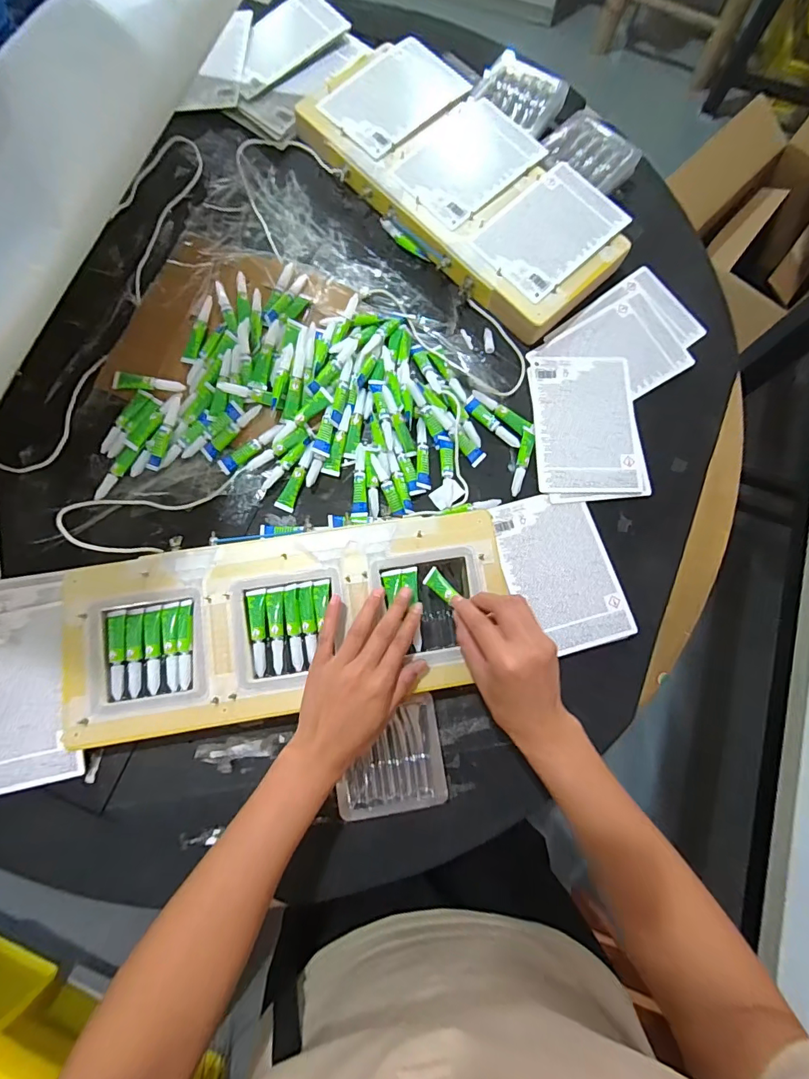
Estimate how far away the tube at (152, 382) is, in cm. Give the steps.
Endpoints: (111, 382), (185, 386)
Real size: about 8.4 cm
Apparent size = sqrt((185 - 111)^2 + (386 - 382)^2) = 74 px
Focal length: about 450 px
Depth = focal length * real size / apparent size = 450 * 8.4 / 74 = 51.1 cm
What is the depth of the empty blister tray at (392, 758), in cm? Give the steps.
Endpoints: (414, 695), (433, 807)
Real size: about 11.0 cm
Apparent size = sqrt((433 - 414)^2 + (807 - 695)^2) = 114 px
Depth = focal length * real size / apparent size = 450 * 11.0 / 114 = 43.4 cm
